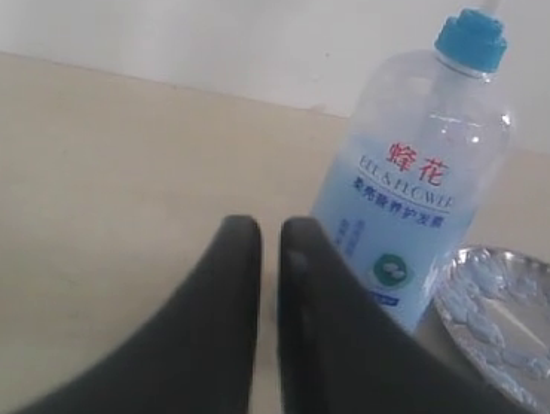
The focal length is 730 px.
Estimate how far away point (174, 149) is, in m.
0.587
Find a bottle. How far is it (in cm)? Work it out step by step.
Position in the image: (419, 200)
Endpoints: (367, 85), (504, 153)
Size in the image = √((504 - 367)² + (153 - 85)²) = 153 px
Real size ≈ 8.0 cm
Depth = focal length · real size / size in the image = 730 · 8.0 / 153 = 38.2 cm
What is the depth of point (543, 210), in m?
0.715
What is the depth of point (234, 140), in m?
0.635
